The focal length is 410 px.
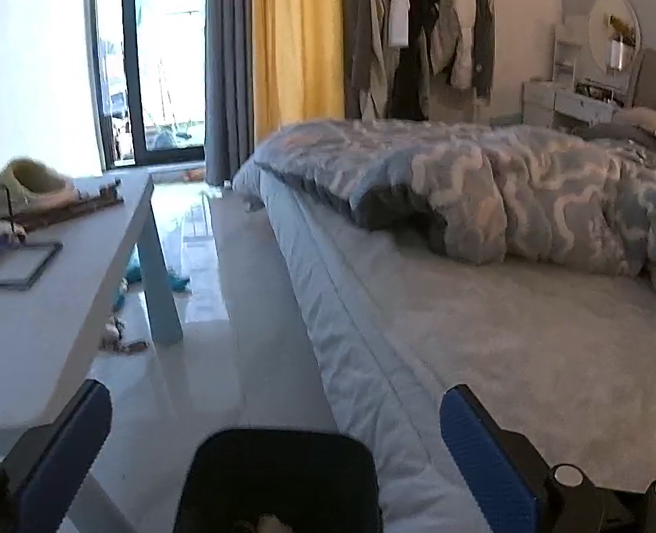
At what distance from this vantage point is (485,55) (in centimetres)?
191.9

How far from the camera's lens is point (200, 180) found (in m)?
2.200

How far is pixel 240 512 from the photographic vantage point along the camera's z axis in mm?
571

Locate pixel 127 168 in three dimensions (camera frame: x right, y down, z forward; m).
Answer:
(-1.185, -0.597, 2.213)

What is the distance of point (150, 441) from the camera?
0.746 metres

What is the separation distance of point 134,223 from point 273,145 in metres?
0.507

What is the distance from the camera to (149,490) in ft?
2.116

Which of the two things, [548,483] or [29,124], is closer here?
[548,483]

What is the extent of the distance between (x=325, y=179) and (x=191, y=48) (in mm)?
1893

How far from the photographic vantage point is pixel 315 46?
1.853 metres

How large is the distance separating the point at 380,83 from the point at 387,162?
1.506 metres

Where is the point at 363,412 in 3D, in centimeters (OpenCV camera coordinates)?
(4.6, 17.4, 47.4)

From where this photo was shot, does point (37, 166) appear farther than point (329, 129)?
No

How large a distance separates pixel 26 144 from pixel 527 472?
160.9 cm

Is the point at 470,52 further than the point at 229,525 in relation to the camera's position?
Yes

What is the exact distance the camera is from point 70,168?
1603mm

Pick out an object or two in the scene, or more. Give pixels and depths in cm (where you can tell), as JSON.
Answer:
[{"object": "dark bin", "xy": [277, 523], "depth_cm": 57.4}, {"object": "table", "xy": [21, 320], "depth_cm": 36.5}, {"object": "glass door", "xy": [156, 11]}, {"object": "bed", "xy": [512, 362], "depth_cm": 36.9}]

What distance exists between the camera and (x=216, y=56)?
1759mm
